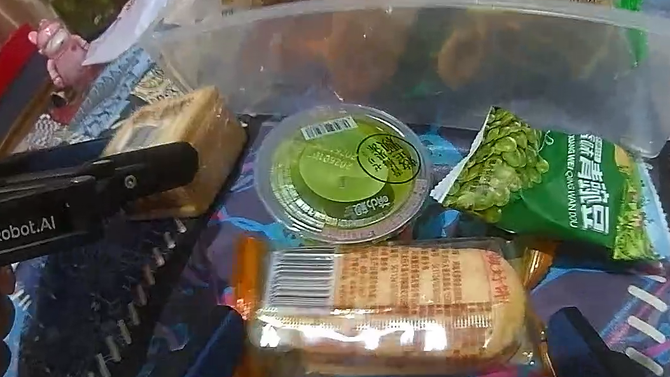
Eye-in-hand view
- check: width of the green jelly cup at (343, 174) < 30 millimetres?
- no
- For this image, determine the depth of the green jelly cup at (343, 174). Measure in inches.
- Somewhere near 4.8 inches.
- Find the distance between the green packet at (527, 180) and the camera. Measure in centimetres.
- Approximately 11.4 centimetres.
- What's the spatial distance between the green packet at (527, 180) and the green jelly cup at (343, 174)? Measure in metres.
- Roughly 0.057 metres.
